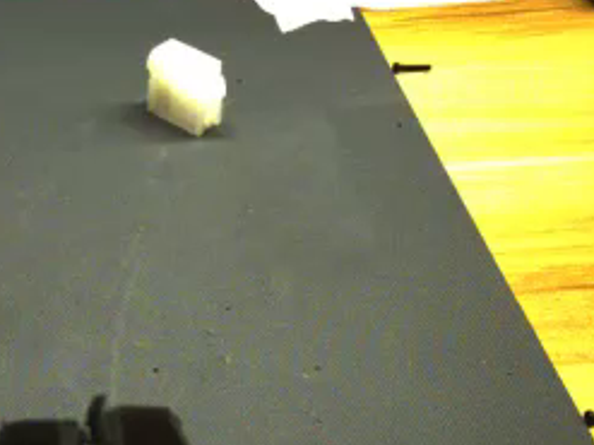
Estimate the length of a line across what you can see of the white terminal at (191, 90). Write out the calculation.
Physical span ≈ 2.5 cm
Opposite edges: (147, 70), (222, 104)
Span in pixels = √((222 − 147)² + (104 − 70)²) = 82 px
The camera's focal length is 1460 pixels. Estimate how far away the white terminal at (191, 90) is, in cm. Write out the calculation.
Depth = focal length × physical span ÷ span in pixels = 1460 × 2.5 ÷ 82 = 44.5 cm
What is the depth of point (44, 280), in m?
0.368
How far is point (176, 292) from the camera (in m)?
0.361
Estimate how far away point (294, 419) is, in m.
0.330
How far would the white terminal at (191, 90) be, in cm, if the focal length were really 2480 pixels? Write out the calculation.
Depth = focal length × physical span ÷ span in pixels = 2480 × 2.5 ÷ 82 = 75.6 cm
